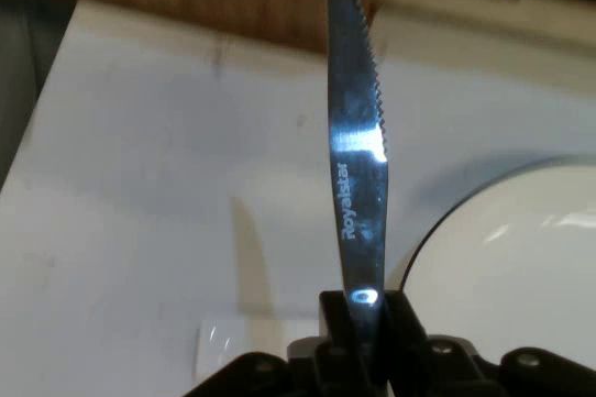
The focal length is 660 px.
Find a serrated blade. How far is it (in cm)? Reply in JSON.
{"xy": [357, 147], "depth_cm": 17.2}
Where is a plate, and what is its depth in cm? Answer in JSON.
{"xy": [501, 275], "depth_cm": 32.6}
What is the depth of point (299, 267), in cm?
34.8
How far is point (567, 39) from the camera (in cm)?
37.9
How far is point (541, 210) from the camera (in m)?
0.330
